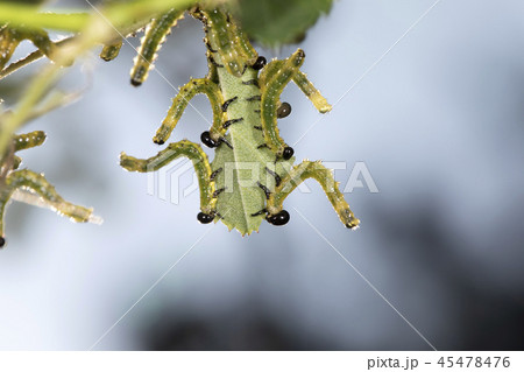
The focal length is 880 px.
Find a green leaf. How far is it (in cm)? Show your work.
Location: (243, 159)
Edge pixels: (243, 75), (246, 233)
Apparent size = sqrt((246 - 243)^2 + (233 - 75)^2) = 158 px
True size ≈ 2.1 cm
Distance = focal length * true size / apparent size = 880 * 2.1 / 158 = 11.7 cm
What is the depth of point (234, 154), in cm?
11.7
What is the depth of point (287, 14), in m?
0.088
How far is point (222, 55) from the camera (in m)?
0.110
